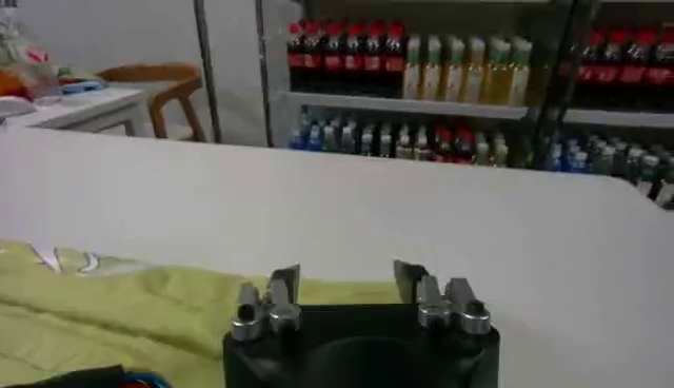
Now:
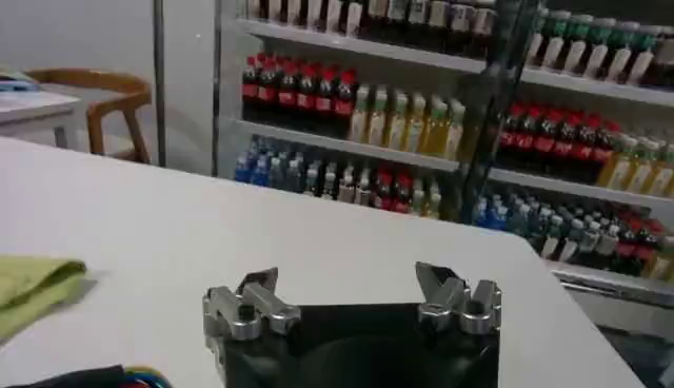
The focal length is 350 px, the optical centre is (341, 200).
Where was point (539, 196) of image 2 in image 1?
[626, 136]
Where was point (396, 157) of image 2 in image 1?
[455, 111]
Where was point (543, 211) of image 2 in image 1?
[632, 152]
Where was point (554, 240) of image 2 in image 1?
[647, 184]
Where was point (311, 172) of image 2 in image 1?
[365, 137]
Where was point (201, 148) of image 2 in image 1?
[254, 125]
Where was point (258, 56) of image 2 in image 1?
[300, 23]
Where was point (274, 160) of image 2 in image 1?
[327, 129]
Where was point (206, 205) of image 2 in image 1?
[272, 177]
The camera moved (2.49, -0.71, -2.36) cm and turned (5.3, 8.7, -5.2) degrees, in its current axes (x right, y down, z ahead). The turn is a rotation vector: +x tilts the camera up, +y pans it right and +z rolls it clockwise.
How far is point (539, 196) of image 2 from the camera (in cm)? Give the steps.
In image 1: (626, 136)
Lens distortion: small
With the camera's turn undone = (626, 136) rotated by (-5.3, -8.7, 5.2) degrees = (547, 195)
Parallax in x = 547 − 539 = 8 px, too small to triangulate
Depth ≈ 149.4 cm
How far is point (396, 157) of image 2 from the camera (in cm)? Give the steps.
In image 1: (455, 111)
Lens distortion: small
With the camera's turn undone = (455, 111) rotated by (-5.3, -8.7, 5.2) degrees = (403, 155)
Parallax in x = 403 − 396 = 7 px, too small to triangulate
Depth ≈ 132.6 cm
